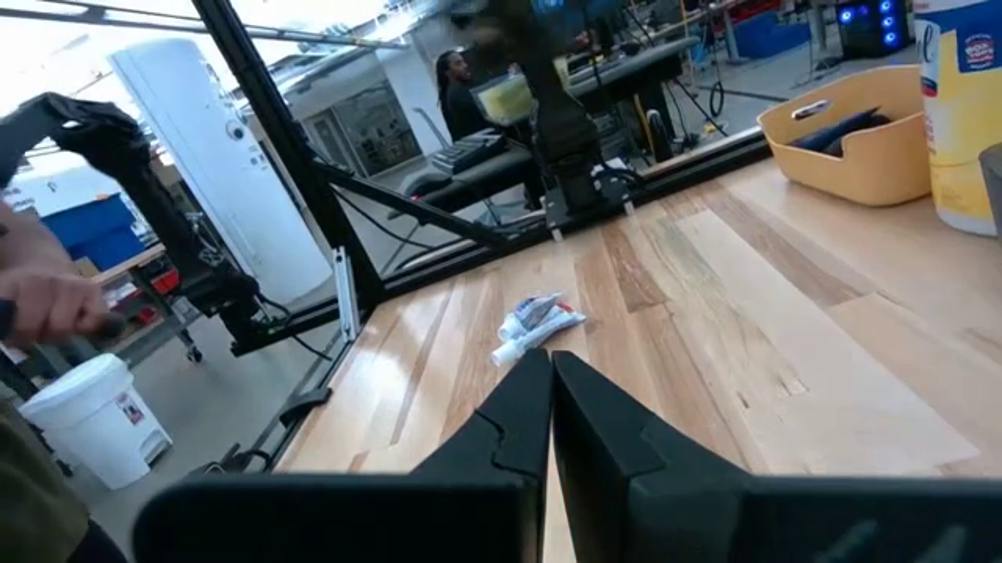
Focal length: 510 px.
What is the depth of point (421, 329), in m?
0.651
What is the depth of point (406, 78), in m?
5.065
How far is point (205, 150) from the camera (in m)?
3.715
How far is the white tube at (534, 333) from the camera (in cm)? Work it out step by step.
Physical span ≈ 9.4 cm
Endpoints: (492, 358), (573, 311)
Span in the image = sqrt((573 - 492)^2 + (358 - 311)^2) = 94 px
Depth = focal length * physical span / span in the image = 510 * 9.4 / 94 = 51.0 cm
